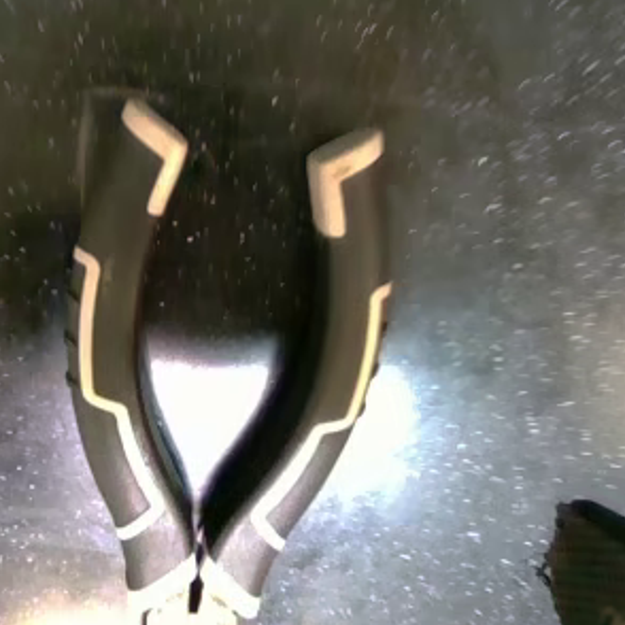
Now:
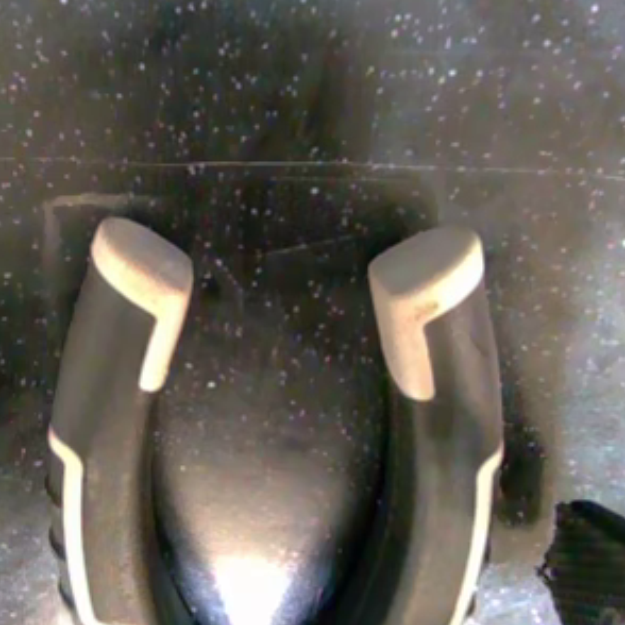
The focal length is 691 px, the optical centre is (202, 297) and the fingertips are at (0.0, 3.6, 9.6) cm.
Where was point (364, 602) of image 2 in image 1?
[287, 409]
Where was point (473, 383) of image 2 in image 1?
[371, 230]
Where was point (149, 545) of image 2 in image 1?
[138, 346]
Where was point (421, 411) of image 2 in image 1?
[336, 250]
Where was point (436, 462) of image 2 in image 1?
[344, 287]
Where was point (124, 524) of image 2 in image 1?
[126, 316]
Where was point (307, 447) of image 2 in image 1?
[255, 295]
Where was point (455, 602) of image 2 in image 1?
[352, 398]
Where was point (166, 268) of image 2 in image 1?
[172, 132]
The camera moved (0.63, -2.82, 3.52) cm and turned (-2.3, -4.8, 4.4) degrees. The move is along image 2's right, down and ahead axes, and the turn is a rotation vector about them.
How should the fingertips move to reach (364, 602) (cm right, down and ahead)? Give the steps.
In image 1: (287, 409)
Lens distortion: small
Without the rotation = (287, 409) rotated by (2.3, 4.8, -4.4) degrees = (353, 373)
Parallax in y = 373 - 602 = -229 px
Pixels from centre = 373 - 297 = 76 px
Depth = (focal length * move down - pixels from centre * move ahead) / parallax = (691 * (-2.82) - 76 * 3.52) / (-229) = (-1948.62 - 267.52) / (-229) = -2216.14 / (-229) = 9.7 cm
Right of the camera = (x - centre x) * depth / focal length = (364 - 202) * 9.7 / 691 = 2.3 cm
Down from the camera = (y - centre y) * depth / focal length = (602 - 297) * 9.7 / 691 = 4.3 cm
From the fingertips = (right, down, depth) - fingertips = (2.3, 4.3, 9.7) - (0.0, 3.6, 9.6) = (2.3, 0.7, 0.1) cm
Would closing now pinch that exact spot? maybe
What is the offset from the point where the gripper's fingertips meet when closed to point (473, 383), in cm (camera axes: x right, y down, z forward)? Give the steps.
In image 1: (371, 230)
Lens distortion: small
Without the rotation = (371, 230) rotated by (2.3, 4.8, -4.4) degrees = (428, 184)
Parallax in y = 184 - 383 = -199 px
Pixels from centre = 184 - 297 = -113 px
Depth = (focal length * move down - pixels from centre * move ahead) / parallax = (691 * (-2.82) - (-113) * 3.52) / (-199) = (-1948.62 - (-397.76)) / (-199) = -1550.86 / (-199) = 7.8 cm
Right of the camera = (x - centre x) * depth / focal length = (473 - 202) * 7.8 / 691 = 3.1 cm
Down from the camera = (y - centre y) * depth / focal length = (383 - 297) * 7.8 / 691 = 1.0 cm
From the fingertips = (right, down, depth) - fingertips = (3.1, 1.0, 7.8) - (0.0, 3.6, 9.6) = (3.1, -2.6, -1.8) cm
Would closing now pinch that exact spot? no
